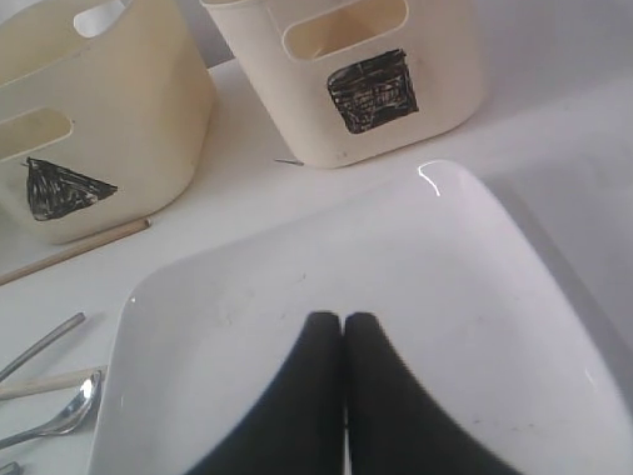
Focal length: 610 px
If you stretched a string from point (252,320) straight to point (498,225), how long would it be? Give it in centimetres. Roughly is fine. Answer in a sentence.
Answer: That's roughly 16 centimeters.
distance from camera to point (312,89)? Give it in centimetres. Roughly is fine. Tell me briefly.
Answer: About 40 centimeters from the camera.
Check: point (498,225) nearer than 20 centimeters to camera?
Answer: No.
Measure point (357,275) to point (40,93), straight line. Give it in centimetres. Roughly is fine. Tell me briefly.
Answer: Just about 26 centimeters.
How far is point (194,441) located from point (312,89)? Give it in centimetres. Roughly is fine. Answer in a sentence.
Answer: It's about 22 centimeters.
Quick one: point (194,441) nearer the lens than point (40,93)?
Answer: Yes.
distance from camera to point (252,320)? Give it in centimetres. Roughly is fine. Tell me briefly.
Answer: Roughly 38 centimeters from the viewpoint.
